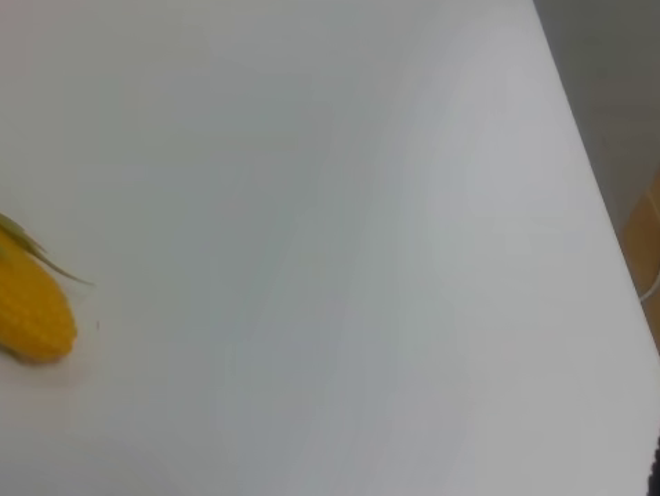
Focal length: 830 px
Point (113, 76) and point (500, 297): which one is nearer to the camera?
Point (500, 297)
I'd like the distance from the camera to point (639, 437).
39.3 centimetres
i need the depth for point (425, 203)
46.2 centimetres
Which is nearer to the camera, would you say: point (508, 364) or point (638, 142)?
Point (508, 364)
Tell me the distance from the camera to point (109, 64).
50.4 centimetres
Taking depth into account, what's the distance between point (639, 437) and point (638, 142)?
74.7 centimetres
how far away is point (113, 76) from point (109, 64)
1.1 centimetres
